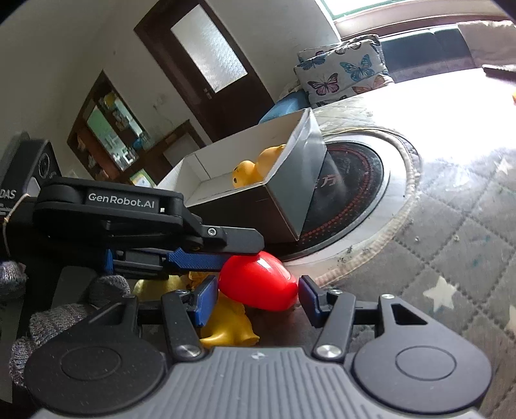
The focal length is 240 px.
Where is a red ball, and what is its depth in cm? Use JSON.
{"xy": [257, 281], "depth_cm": 13.7}
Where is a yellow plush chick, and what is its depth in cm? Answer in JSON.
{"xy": [228, 327], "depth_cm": 15.1}
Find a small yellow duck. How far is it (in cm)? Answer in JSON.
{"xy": [246, 173], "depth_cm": 30.0}
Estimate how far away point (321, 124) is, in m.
0.424
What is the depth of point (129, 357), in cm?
4.9
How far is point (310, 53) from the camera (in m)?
1.363
